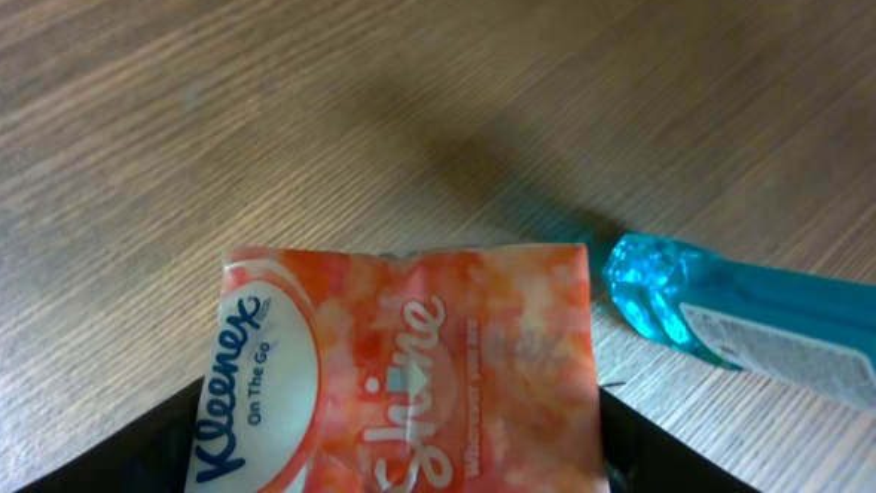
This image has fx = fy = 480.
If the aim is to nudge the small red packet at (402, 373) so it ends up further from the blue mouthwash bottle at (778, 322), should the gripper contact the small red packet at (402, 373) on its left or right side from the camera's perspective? Right.
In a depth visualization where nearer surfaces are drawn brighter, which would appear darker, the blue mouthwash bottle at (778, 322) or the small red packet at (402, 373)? The blue mouthwash bottle.
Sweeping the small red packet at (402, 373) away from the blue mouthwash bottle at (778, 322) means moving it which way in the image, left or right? Left.
